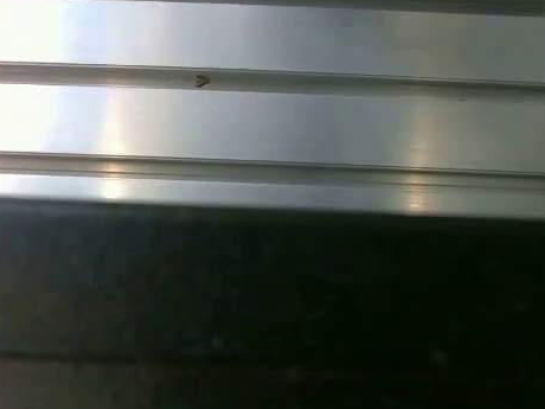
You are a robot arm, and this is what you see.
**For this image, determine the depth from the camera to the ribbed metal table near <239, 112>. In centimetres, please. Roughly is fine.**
20 centimetres

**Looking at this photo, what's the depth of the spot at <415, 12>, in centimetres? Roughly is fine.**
22 centimetres

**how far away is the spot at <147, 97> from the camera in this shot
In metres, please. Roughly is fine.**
0.20 metres

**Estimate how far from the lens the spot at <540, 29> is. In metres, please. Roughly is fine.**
0.22 metres

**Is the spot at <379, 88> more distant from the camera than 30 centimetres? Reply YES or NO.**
NO

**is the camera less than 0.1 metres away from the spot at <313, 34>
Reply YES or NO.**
NO

